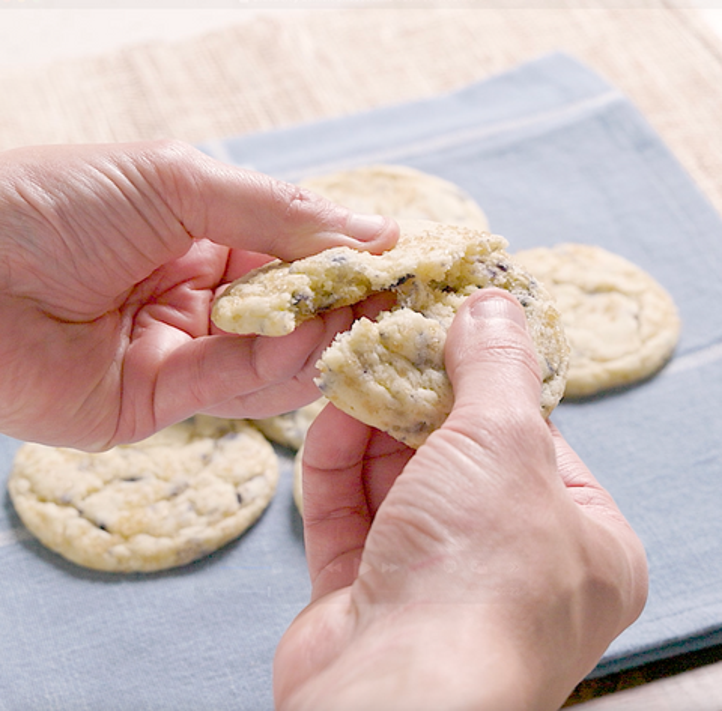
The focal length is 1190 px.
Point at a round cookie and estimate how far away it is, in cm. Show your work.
Position in the image: (400, 335)
Opposite edges: (214, 311), (560, 326)
Apparent size = √((560 − 214)² + (326 − 311)²) = 346 px
Actual size ≈ 9.3 cm
Distance = focal length × actual size / apparent size = 1190 × 9.3 / 346 = 32.0 cm
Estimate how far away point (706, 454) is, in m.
0.43
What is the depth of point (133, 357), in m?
0.38
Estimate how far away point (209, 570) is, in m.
0.41
